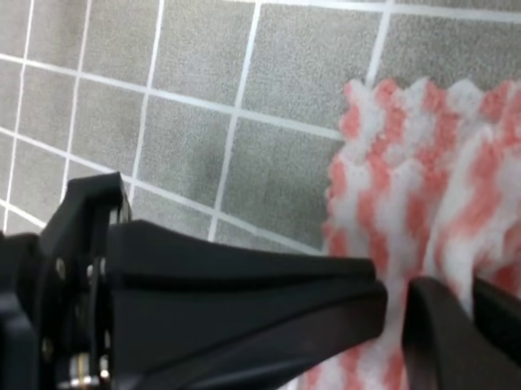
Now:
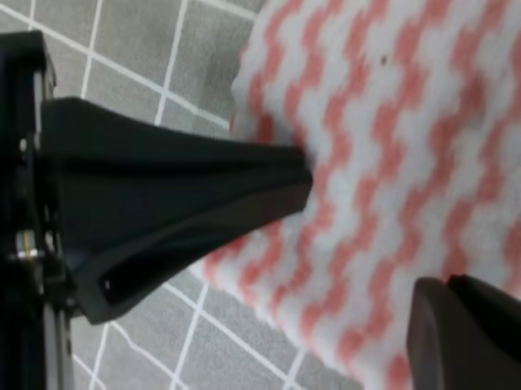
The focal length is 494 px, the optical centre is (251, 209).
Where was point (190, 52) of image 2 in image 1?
[243, 171]
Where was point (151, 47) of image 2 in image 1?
[200, 170]
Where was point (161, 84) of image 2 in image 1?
[212, 206]
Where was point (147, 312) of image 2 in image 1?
out of view
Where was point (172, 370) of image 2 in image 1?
out of view
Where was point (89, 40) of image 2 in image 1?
[132, 168]
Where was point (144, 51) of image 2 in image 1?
[192, 174]
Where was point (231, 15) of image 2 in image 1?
[287, 131]
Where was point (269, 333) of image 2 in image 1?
out of view
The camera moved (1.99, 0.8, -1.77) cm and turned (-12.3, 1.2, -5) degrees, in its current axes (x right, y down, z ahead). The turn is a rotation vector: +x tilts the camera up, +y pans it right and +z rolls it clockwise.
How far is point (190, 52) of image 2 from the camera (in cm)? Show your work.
In image 1: (243, 171)
Lens distortion: small
Corrected for the turn = (243, 171) rotated by (12.3, -1.2, 5) degrees = (240, 60)
Disparity in x = 240 − 190 = 50 px
Pixels from centre = 240 − 251 = -11 px
Depth = (focal length × move right − pixels from centre × move ahead) / disparity = (494 × 1.99 − (-11) × (-1.77)) / 50 = (983.06 − 19.47) / 50 = 963.59 / 50 = 19.3 cm
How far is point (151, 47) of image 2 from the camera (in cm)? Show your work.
In image 1: (200, 170)
Lens distortion: small
Corrected for the turn = (200, 170) rotated by (12.3, -1.2, 5) degrees = (196, 55)
Disparity in x = 196 − 151 = 45 px
Pixels from centre = 196 − 251 = -55 px
Depth = (focal length × move right − pixels from centre × move ahead) / disparity = (494 × 1.99 − (-55) × (-1.77)) / 45 = (983.06 − 97.35) / 45 = 885.71 / 45 = 19.7 cm
